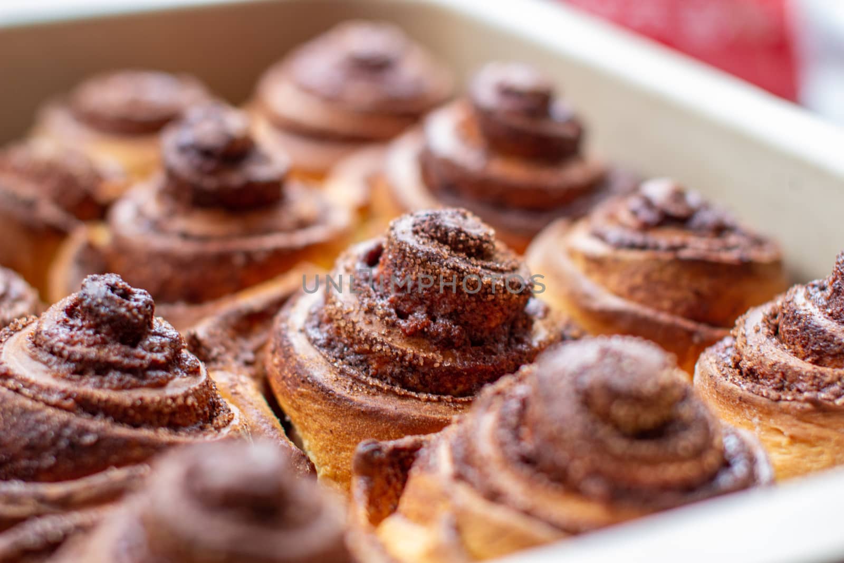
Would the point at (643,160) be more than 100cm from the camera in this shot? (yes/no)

No.

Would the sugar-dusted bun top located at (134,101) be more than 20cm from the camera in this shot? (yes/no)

Yes.

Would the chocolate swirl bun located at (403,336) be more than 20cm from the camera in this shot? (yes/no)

Yes.

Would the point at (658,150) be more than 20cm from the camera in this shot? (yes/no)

Yes.

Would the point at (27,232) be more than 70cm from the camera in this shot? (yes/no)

No.

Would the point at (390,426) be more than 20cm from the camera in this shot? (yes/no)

Yes.

